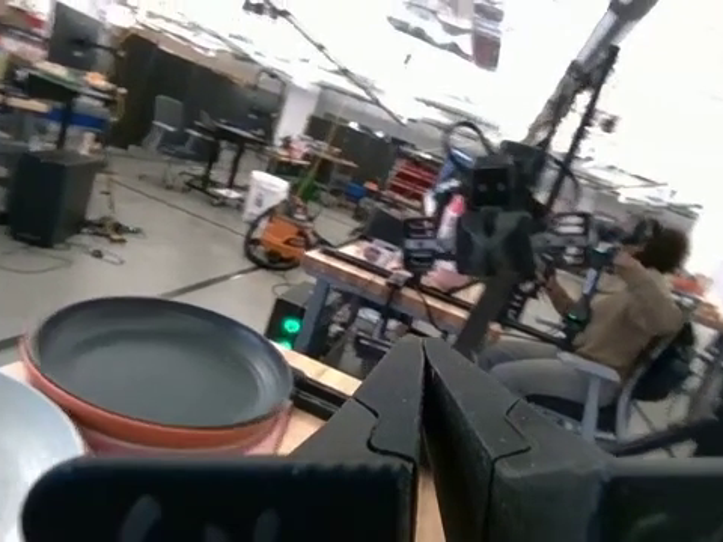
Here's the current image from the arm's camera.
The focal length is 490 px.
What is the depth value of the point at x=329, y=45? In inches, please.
202.4 inches

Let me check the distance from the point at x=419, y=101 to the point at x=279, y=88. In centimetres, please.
153.0 centimetres

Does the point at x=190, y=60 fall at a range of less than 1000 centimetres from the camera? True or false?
True

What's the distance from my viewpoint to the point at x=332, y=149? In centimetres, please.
531.4 centimetres

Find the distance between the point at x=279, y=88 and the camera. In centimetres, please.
533.4 centimetres

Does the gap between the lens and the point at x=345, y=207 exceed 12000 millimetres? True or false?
False

